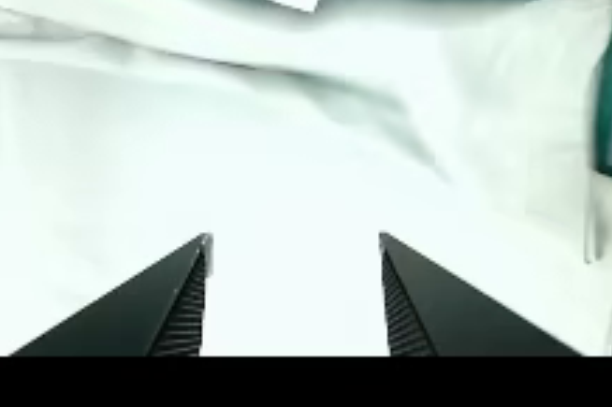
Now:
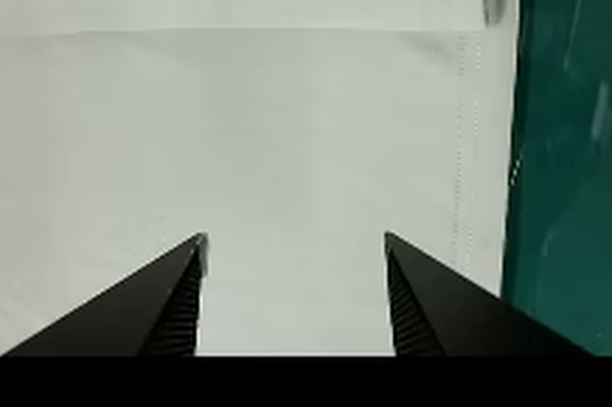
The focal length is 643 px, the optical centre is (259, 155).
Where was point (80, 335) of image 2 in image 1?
on the gripper
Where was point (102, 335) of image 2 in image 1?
on the gripper
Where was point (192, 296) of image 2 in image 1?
on the gripper
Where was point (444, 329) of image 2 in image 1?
on the gripper
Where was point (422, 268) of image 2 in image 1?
on the gripper
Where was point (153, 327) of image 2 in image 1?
on the gripper
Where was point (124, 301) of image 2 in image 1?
on the gripper
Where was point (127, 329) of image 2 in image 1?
on the gripper
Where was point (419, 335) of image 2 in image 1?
on the gripper
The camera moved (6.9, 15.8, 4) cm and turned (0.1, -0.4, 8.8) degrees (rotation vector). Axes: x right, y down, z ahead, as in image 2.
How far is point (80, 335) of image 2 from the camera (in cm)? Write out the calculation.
Same point in image 1: it moves with the camera, so can't triangulate
Depth by eye ≈ 11.1 cm
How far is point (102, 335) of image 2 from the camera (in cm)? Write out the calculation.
Same point in image 1: it moves with the camera, so can't triangulate
Depth by eye ≈ 11.1 cm
